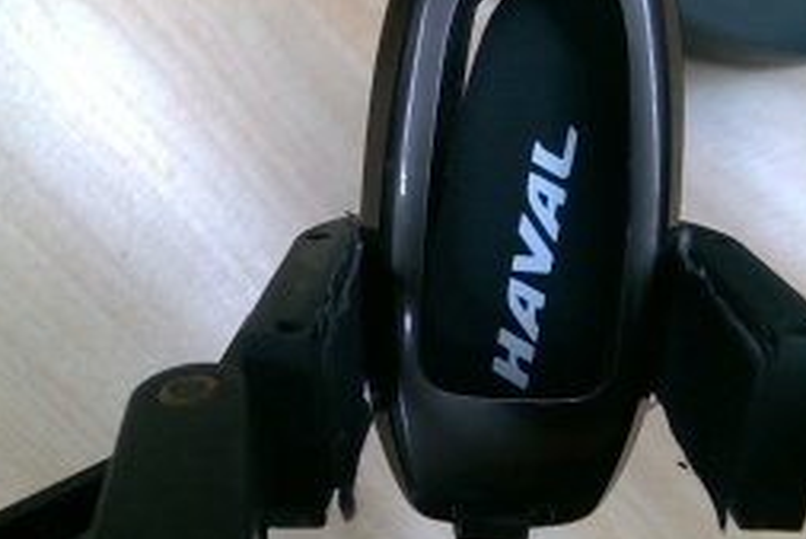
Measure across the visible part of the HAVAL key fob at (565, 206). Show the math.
Physical span: about 3.7 cm
Edges: (364, 199), (676, 210)
Span in the image = sqrt((676 - 364)^2 + (210 - 199)^2) = 312 px
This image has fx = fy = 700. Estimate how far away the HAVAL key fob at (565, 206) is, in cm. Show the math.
Depth = focal length * physical span / span in the image = 700 * 3.7 / 312 = 8.3 cm
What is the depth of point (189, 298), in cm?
17.4
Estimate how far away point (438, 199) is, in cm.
8.1
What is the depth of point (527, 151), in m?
0.080
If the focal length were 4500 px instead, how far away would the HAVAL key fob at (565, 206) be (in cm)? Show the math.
Depth = focal length * physical span / span in the image = 4500 * 3.7 / 312 = 53.4 cm
